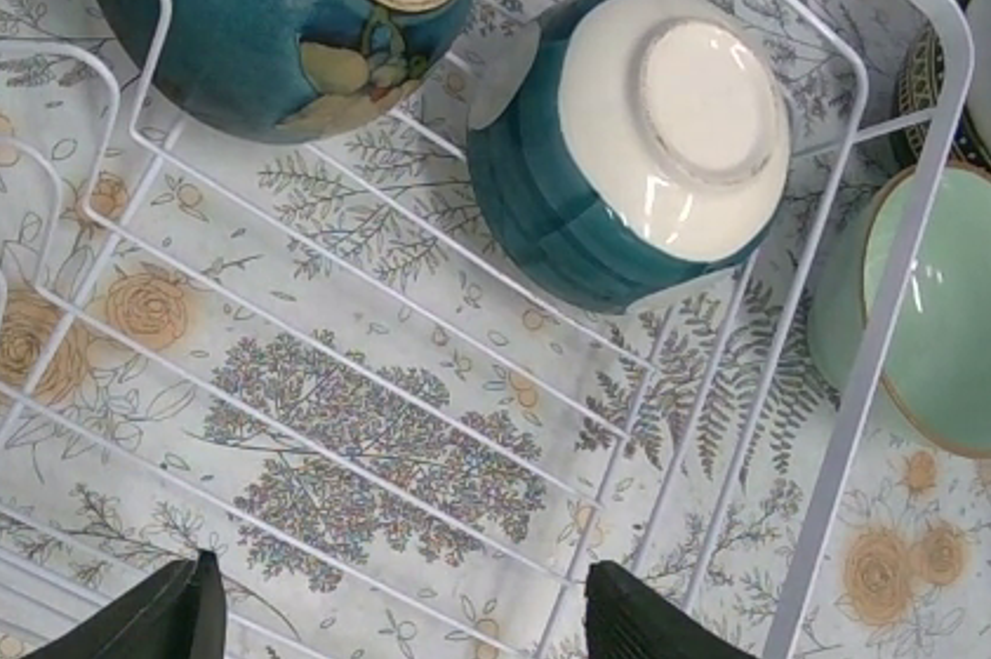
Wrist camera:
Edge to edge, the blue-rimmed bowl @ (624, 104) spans 10.4 centimetres.
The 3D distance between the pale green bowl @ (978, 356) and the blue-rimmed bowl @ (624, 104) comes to 22.6 centimetres.
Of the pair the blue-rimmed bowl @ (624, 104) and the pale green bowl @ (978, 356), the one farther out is the pale green bowl.
